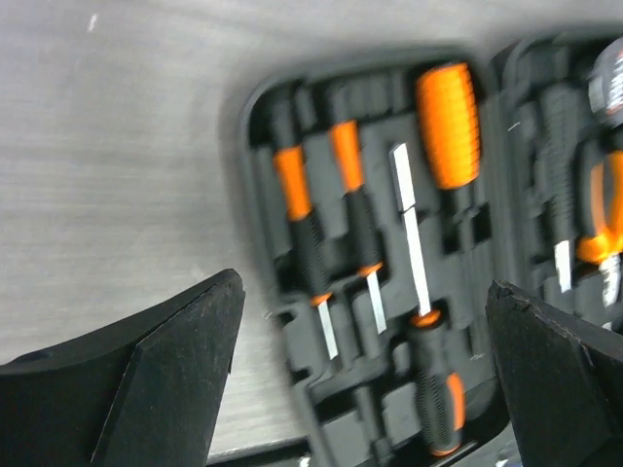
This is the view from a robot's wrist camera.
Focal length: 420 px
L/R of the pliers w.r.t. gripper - right
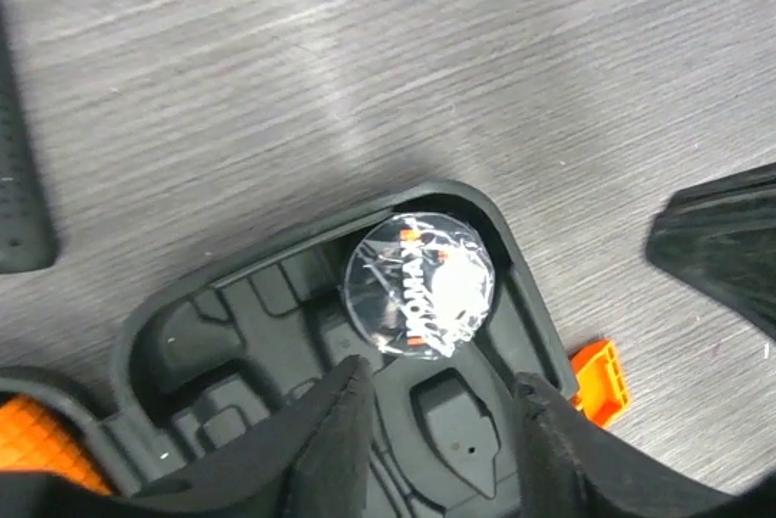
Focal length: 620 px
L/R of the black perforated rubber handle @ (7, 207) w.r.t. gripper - left
